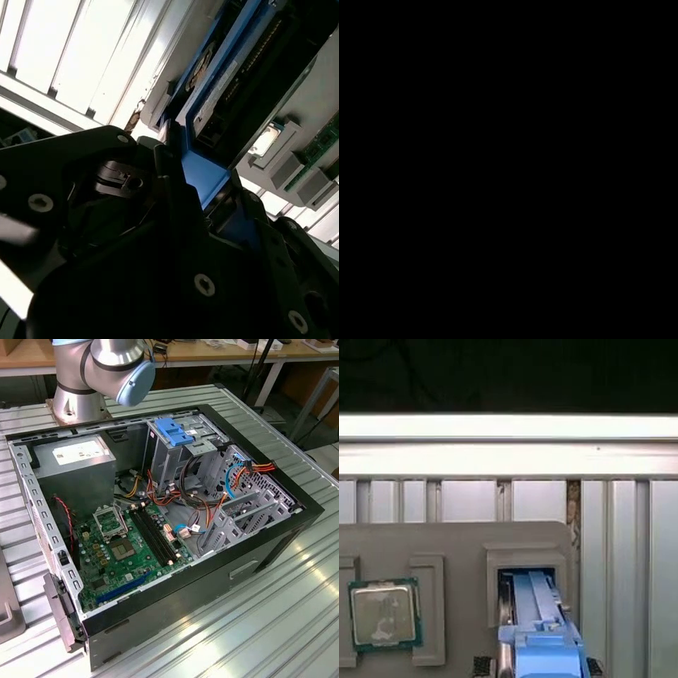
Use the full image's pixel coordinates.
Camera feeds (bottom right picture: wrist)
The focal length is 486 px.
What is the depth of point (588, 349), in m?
1.12
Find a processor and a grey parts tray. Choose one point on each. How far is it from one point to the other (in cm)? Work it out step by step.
Processor: pixel (384, 613), depth ≈ 25.6 cm
Grey parts tray: pixel (453, 539), depth ≈ 26.9 cm
Gap in the image plane ≈ 5.2 cm
Depth gap = 26.9 - 25.6 = 1.3 cm
Straight-line distance = sqrt(gap in the image plane^2 + depth gap^2) = sqrt(5.2^2 + 1.3^2) = 5.4 cm
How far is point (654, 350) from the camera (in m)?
1.12
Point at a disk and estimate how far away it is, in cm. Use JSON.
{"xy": [538, 612], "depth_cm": 17.3}
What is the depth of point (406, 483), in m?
0.28
